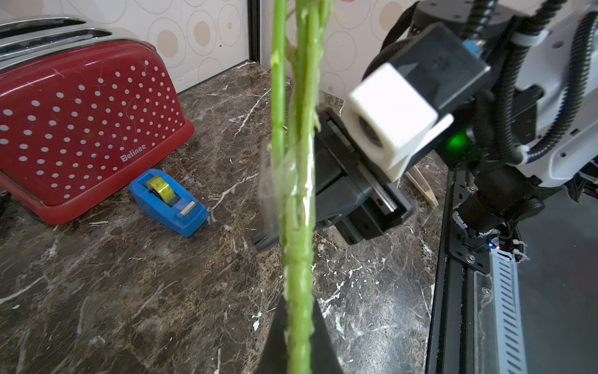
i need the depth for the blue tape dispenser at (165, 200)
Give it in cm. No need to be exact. Close to 33 cm.
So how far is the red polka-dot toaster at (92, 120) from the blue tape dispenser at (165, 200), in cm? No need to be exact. It comes to 14 cm.
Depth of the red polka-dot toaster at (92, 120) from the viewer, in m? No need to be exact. It's roughly 0.29 m from the lens.
